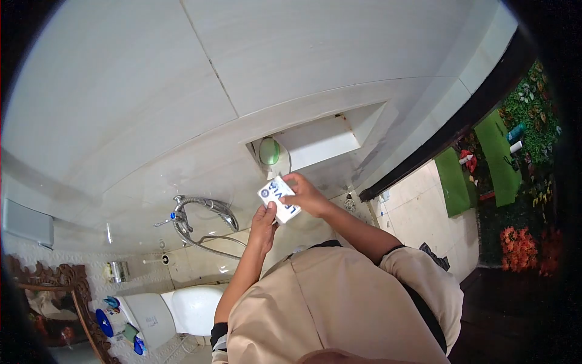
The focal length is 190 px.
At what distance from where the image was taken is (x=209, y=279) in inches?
55.37

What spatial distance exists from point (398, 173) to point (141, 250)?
6.018 feet

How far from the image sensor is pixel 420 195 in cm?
128.6

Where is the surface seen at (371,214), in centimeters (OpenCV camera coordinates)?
(70.5, 22.7, 135.0)

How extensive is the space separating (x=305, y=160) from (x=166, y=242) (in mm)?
1563

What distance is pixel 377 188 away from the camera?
1093mm

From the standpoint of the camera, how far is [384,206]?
1.30m

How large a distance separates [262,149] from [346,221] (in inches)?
12.25

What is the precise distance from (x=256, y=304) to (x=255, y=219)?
0.652ft

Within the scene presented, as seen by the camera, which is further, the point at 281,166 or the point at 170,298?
the point at 170,298

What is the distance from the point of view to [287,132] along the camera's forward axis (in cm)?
56.6

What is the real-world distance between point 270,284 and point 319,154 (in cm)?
38.6

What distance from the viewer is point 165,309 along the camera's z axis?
891 mm

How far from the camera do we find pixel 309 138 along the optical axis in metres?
0.56

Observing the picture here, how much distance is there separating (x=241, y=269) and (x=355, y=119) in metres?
0.54

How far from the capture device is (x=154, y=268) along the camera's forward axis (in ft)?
4.20

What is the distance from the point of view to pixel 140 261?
111.3 cm

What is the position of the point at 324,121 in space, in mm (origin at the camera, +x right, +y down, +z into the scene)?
(130, -207, 558)

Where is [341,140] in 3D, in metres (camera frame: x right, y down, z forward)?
(0.182, -0.141, 0.549)
